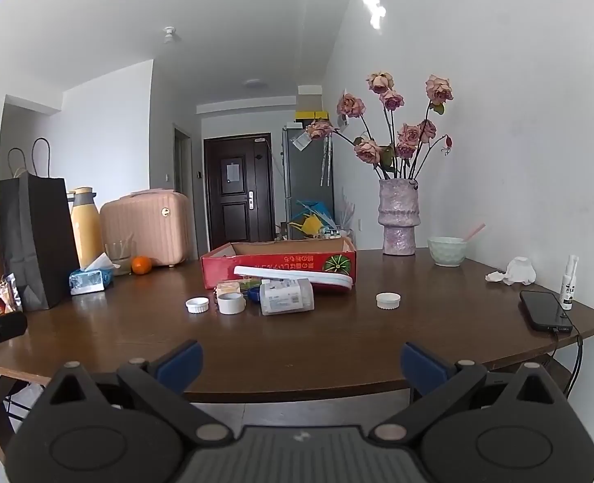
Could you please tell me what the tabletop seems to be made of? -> The tabletop appears to be made of dark brown wood.
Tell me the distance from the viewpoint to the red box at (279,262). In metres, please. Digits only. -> 0.61
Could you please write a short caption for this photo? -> A robot's view of a wooden table cluttered with household items in a white-walled room.
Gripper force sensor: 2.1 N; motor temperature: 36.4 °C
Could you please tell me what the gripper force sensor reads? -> It reads 2.1 N.
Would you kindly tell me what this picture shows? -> It shows a brown table holding a red box, a vase of pink flowers, a pink case, a black bag and various small items, with a dark door in the background and black robot parts in the foreground.
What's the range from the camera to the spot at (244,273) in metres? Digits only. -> 0.59
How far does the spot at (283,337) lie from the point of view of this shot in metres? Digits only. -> 0.38
